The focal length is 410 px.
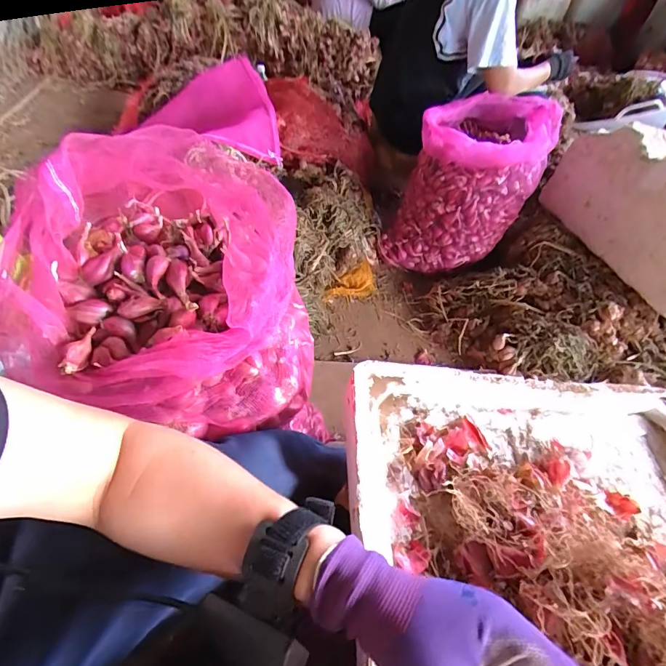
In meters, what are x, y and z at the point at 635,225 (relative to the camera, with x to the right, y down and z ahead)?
(0.774, -0.277, 1.039)

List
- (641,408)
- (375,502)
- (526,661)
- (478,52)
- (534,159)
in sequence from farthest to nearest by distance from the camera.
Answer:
(478,52) → (534,159) → (641,408) → (375,502) → (526,661)

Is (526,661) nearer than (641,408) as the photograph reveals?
Yes

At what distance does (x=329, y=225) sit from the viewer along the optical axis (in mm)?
1157

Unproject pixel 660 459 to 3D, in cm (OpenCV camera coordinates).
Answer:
(37.9, 14.7, 46.9)

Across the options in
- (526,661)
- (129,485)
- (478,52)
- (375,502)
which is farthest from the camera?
(478,52)

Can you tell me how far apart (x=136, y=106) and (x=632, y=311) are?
5.127 feet

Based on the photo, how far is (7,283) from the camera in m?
0.372

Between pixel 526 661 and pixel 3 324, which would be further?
pixel 3 324

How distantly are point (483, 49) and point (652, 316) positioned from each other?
2.871ft

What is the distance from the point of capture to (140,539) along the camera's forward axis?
28.8cm

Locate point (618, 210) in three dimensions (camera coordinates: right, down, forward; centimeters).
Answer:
(76.2, -32.7, 108.3)

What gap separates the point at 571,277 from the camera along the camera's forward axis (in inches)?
43.00

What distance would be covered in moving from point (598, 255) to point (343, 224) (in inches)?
27.95

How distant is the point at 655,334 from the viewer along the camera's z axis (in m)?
1.058

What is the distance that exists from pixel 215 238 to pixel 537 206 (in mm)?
1276

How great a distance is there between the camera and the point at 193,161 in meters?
1.044

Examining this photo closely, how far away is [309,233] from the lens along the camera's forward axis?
112.1 cm

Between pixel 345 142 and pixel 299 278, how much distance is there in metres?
0.565

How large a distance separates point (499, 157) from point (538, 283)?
0.346 metres

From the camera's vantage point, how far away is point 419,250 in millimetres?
1208

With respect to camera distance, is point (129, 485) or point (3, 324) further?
point (3, 324)

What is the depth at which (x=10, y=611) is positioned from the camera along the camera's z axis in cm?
30.2
